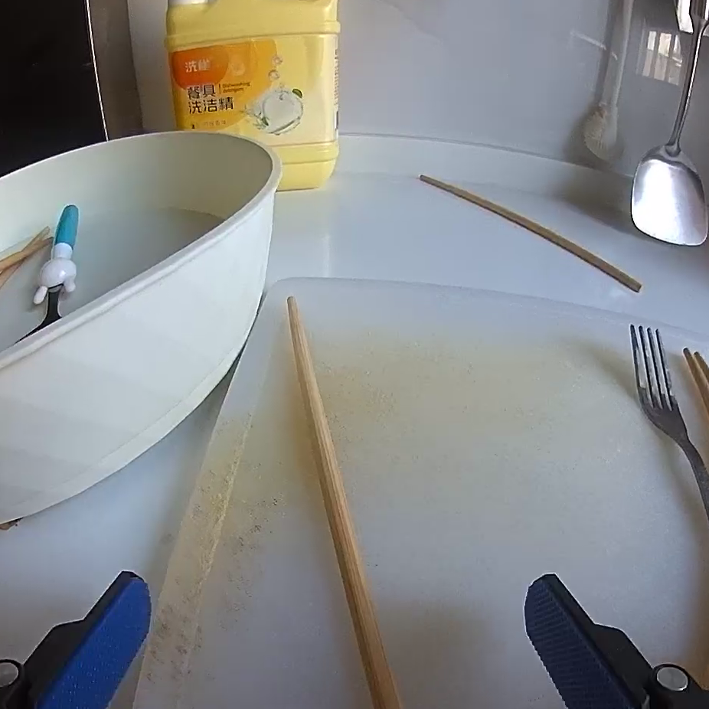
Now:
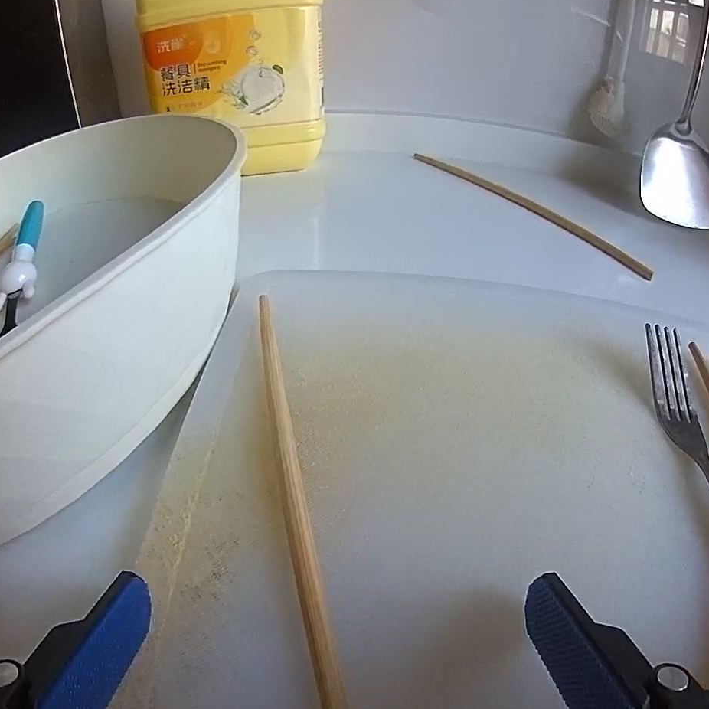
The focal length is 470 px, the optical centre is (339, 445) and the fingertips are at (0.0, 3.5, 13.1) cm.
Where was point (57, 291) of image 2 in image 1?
[103, 285]
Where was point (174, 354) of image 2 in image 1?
[213, 346]
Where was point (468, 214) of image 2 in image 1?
[470, 232]
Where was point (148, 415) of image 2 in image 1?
[193, 393]
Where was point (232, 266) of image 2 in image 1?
[264, 271]
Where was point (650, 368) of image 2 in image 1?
[634, 366]
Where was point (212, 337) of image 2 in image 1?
[245, 332]
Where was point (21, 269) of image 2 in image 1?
[61, 265]
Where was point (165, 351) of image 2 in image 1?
[207, 342]
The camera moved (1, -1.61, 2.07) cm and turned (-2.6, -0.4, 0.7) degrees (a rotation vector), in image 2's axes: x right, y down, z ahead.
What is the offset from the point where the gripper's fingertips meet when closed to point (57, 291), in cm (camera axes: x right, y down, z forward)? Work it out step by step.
Match in image 1: (103, 285)
Lens distortion: too large to triangulate
Depth by eye ≈ 19.5 cm
Right of the camera ≈ -14.1 cm
Down from the camera ≈ -7.7 cm
Offset = (right, down, depth) − fingertips = (-14.1, -7.7, 19.5) − (0.0, 3.5, 13.1) = (-14.1, -11.2, 6.4) cm
Would the fingertips close on that exact spot? no
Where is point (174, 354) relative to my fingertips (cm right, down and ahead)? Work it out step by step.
Match in image 1: (213, 346)
Lens distortion: too large to triangulate
Depth by eye ≈ 14.3 cm
Right of the camera ≈ -5.3 cm
Down from the camera ≈ -2.9 cm
Offset = (right, down, depth) − fingertips = (-5.3, -2.9, 14.3) − (0.0, 3.5, 13.1) = (-5.3, -6.4, 1.2) cm
Would the fingertips close on that exact spot? no
